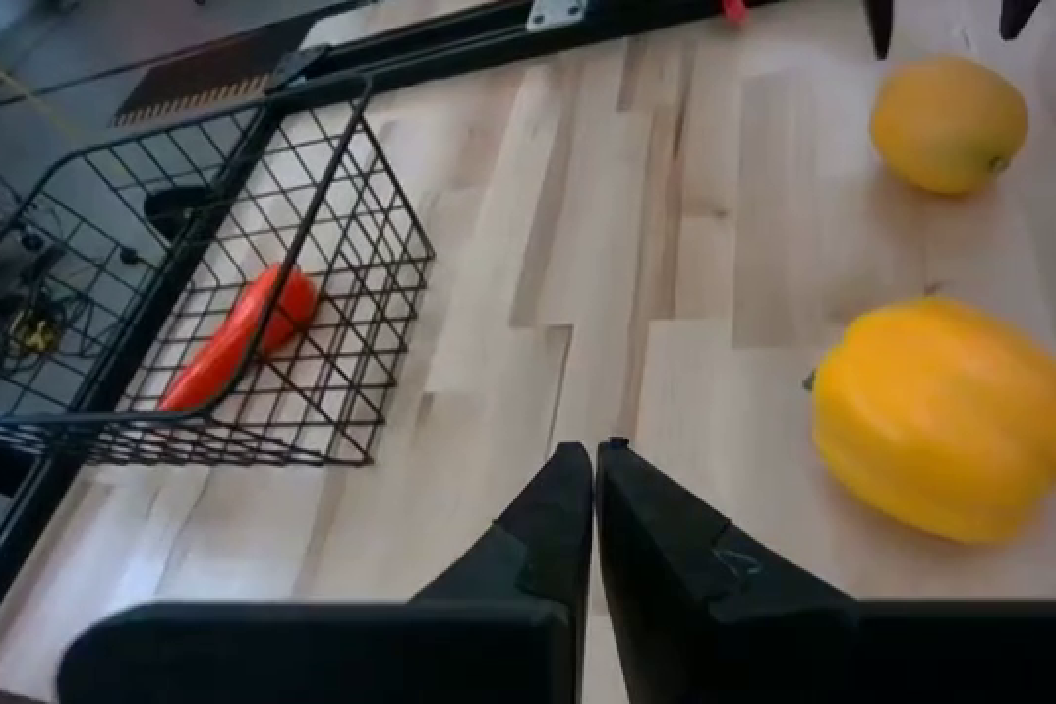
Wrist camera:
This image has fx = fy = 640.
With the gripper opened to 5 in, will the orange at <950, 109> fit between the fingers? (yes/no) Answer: Yes.
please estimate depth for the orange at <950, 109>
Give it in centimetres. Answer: It's about 29.2 cm away.
